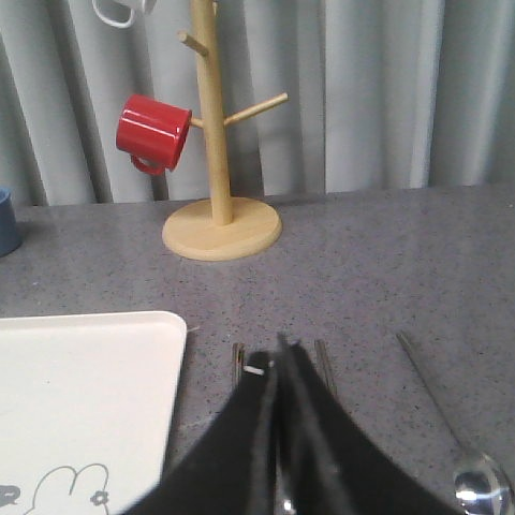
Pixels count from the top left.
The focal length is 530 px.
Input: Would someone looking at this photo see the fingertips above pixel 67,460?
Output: Yes.
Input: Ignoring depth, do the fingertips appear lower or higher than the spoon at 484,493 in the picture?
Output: In the picture, the fingertips appear higher than the spoon at 484,493.
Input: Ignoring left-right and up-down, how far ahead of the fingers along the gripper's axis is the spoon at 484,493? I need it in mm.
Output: Around 170 mm to go.
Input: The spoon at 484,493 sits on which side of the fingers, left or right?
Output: That's right.
